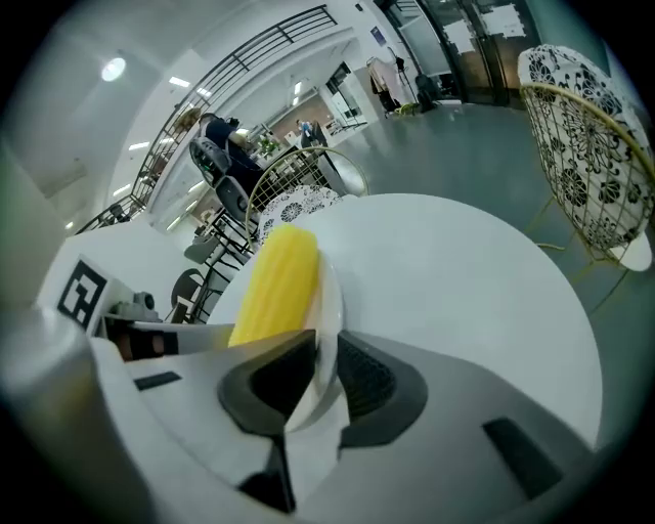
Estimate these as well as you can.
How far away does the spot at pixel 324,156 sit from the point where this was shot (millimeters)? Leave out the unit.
1871
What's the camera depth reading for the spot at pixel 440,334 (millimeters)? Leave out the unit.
80
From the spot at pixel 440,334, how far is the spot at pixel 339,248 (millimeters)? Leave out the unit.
129
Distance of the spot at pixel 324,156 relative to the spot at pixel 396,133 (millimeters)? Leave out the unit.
1582
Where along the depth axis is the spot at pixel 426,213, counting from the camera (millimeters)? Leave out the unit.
134
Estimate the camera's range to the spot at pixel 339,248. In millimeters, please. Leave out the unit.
178
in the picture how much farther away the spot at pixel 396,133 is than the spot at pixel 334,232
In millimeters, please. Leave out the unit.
2002
